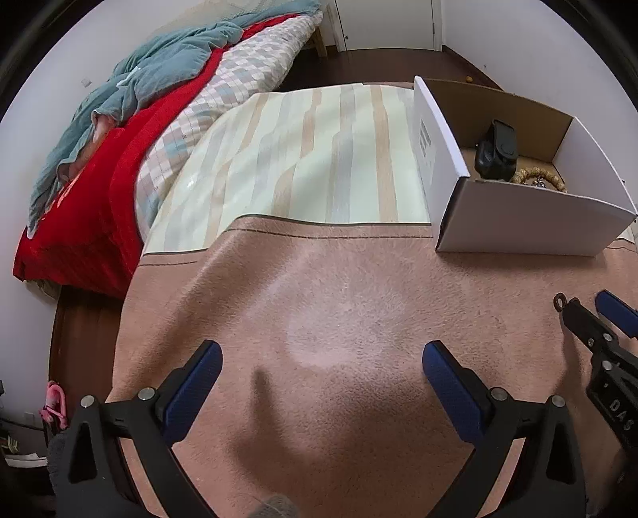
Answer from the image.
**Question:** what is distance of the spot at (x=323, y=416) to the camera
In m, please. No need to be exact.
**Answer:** Roughly 0.12 m from the viewpoint.

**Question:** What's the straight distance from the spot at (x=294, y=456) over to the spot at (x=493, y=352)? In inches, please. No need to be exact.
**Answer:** About 5 in.

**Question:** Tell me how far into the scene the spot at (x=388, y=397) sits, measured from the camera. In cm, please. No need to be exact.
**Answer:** Estimated at 12 cm.

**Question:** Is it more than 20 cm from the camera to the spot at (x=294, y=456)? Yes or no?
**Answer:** No.

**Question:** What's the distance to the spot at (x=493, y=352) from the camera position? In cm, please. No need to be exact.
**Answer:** 11 cm, roughly.

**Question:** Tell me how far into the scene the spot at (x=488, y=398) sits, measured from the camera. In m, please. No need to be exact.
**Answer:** 0.06 m or so.

